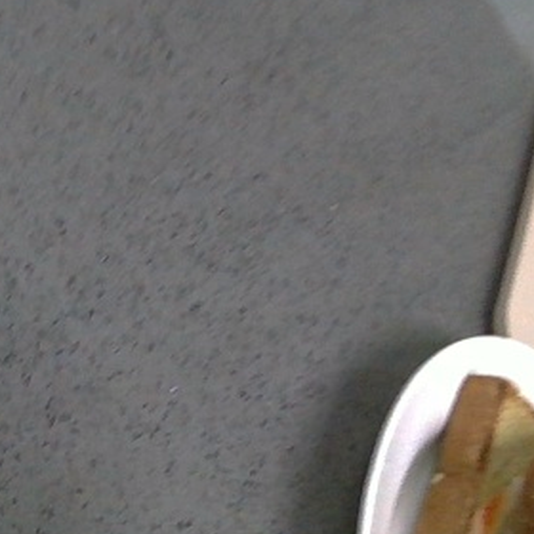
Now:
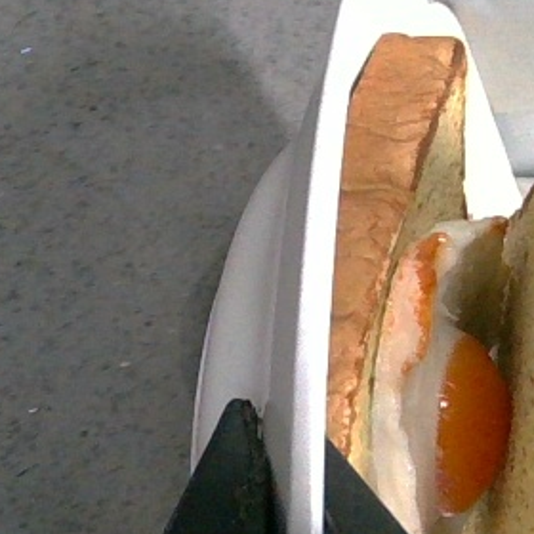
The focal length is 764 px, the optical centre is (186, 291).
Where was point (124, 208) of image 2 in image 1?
[417, 264]
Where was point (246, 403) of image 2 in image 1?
on the gripper
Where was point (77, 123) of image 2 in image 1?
[381, 216]
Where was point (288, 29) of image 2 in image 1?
[474, 130]
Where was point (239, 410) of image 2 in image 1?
on the gripper
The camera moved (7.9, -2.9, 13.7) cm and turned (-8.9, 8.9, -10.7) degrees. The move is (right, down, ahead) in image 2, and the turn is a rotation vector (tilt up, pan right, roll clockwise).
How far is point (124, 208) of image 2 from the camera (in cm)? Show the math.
Match in image 1: (417, 264)
Lens distortion: small
With the camera's turn undone = (417, 264) rotated by (8.9, -8.9, 10.7) degrees = (307, 179)
Shift in x = 307 - 124 = 183 px
Pixels from centre = 307 - 186 = 121 px
Depth = (focal length * move right - pixels from centre * move ahead) / shift = (764 * 7.9 - 121 * 13.7) / 183 = (6035.6 - 1657.7) / 183 = 4377.9 / 183 = 23.9 cm
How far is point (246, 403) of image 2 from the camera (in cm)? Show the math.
Match in image 1: it moves with the camera, so can't triangulate
Depth by eye: about 10.2 cm
